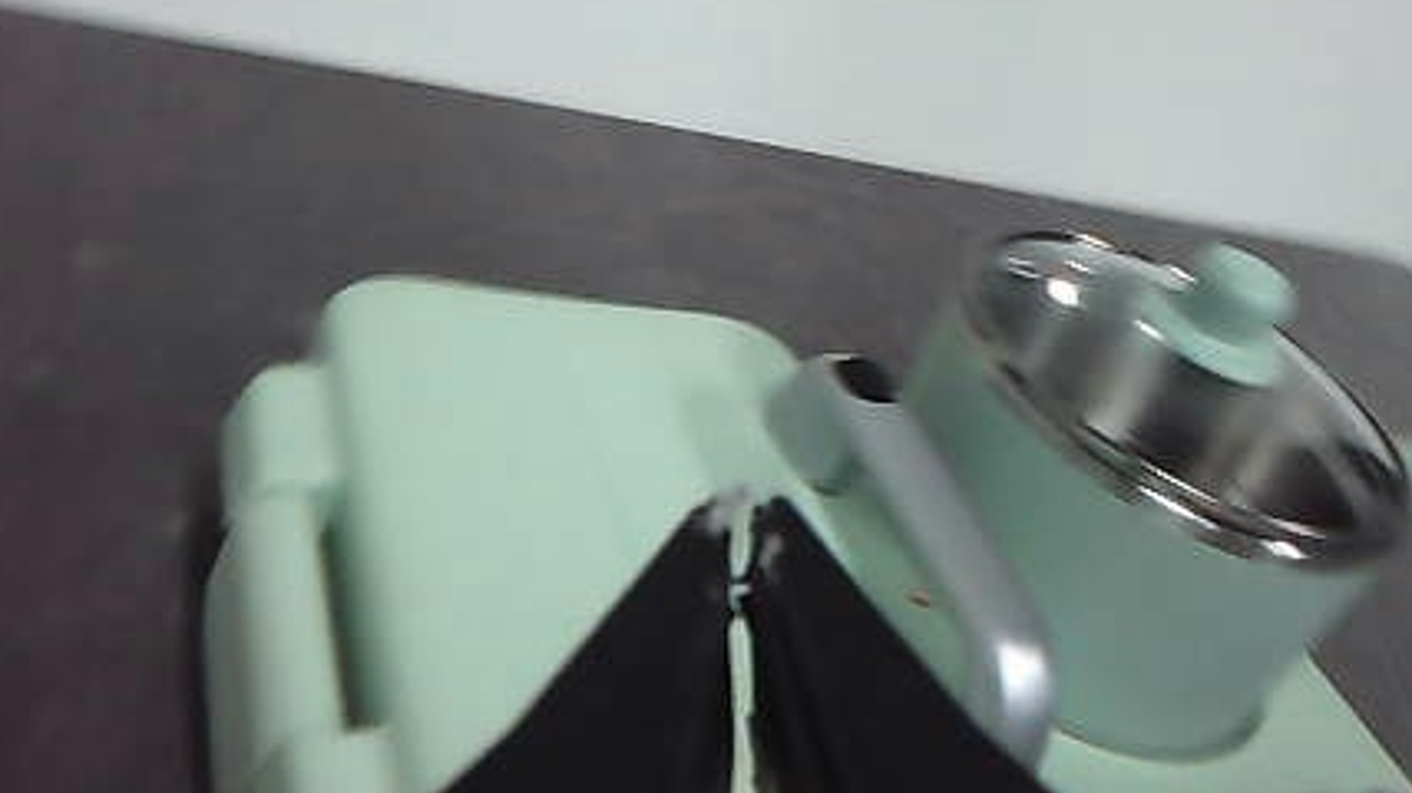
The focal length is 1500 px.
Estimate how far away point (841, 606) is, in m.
0.099
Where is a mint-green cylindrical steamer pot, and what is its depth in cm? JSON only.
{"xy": [1192, 500], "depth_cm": 42.1}
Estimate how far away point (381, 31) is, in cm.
77.5
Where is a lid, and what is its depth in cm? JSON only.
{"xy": [1162, 371], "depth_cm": 47.9}
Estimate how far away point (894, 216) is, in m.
0.873
